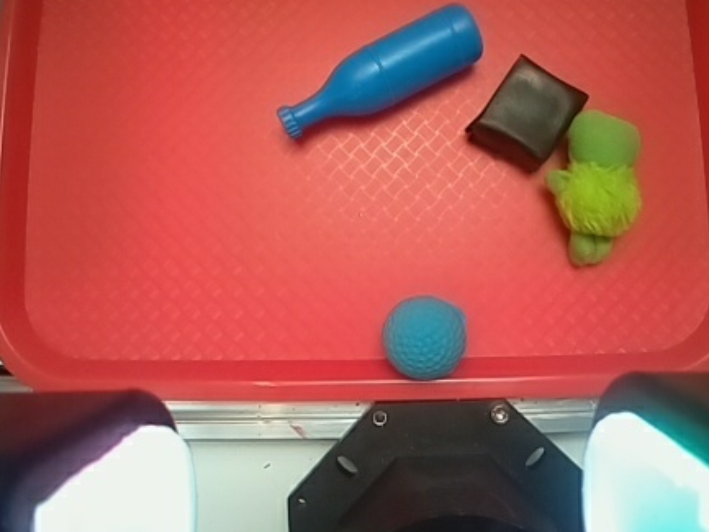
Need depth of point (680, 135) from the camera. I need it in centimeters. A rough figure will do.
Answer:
28cm
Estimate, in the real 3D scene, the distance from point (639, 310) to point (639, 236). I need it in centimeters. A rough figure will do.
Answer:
4cm
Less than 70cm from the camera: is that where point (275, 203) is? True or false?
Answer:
true
